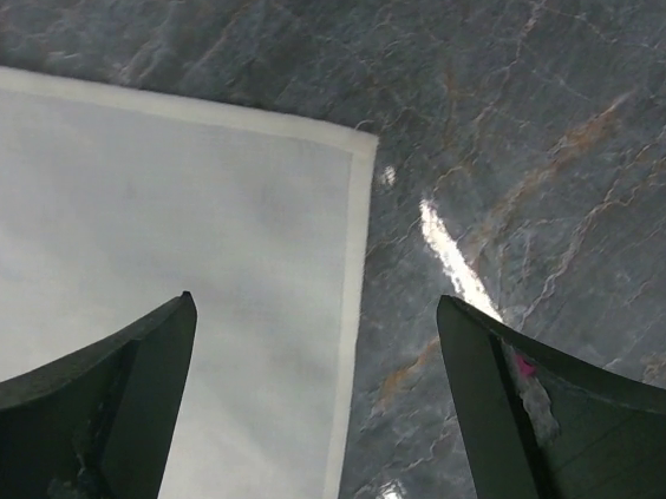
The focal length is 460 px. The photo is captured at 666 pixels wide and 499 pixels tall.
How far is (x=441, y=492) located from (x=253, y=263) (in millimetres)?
157

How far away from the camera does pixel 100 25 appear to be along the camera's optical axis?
183 millimetres

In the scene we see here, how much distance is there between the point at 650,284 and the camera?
212 millimetres

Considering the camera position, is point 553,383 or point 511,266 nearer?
point 553,383

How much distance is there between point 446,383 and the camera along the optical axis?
22.7 cm

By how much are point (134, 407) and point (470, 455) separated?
0.085m

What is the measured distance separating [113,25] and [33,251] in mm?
109

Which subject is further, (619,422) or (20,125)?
(20,125)

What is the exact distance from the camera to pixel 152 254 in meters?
0.210

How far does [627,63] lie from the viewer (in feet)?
0.611

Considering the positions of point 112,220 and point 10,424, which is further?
point 112,220

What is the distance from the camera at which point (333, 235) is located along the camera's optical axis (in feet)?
0.677

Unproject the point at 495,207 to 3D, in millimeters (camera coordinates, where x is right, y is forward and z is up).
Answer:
(71, 203, 19)

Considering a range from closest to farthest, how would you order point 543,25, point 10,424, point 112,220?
point 10,424 < point 543,25 < point 112,220

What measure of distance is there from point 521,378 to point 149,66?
0.179 m

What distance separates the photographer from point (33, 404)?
0.226ft

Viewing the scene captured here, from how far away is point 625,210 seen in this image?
20.3cm

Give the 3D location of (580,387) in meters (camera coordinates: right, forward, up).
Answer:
(0.041, 0.077, -0.023)

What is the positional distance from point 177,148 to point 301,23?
7.3cm

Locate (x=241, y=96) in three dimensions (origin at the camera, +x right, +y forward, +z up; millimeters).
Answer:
(-38, 190, 64)

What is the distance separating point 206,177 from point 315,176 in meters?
0.048

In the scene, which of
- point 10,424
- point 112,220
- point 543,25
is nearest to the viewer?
point 10,424

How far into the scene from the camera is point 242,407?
0.232m
